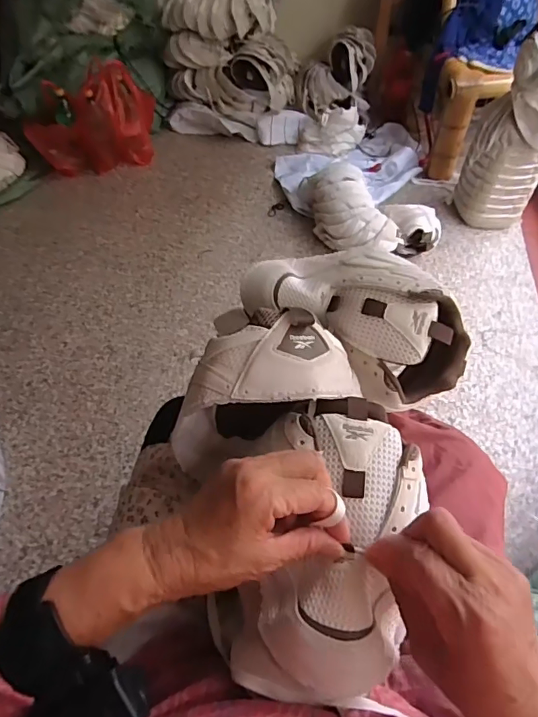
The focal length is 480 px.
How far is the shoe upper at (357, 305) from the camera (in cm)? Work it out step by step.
Opposite edges: (267, 260), (453, 388)
True size ≈ 21.4 cm
Size in pixels = √((453 - 267)² + (388 - 260)²) = 226 px
Distance = focal length × true size / size in pixels = 480 × 21.4 / 226 = 45.5 cm
